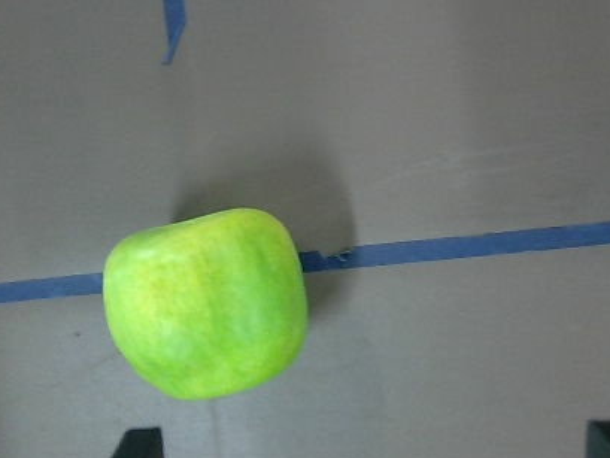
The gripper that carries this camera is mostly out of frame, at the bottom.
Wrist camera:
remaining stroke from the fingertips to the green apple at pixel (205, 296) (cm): 9.7
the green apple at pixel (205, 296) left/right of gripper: left
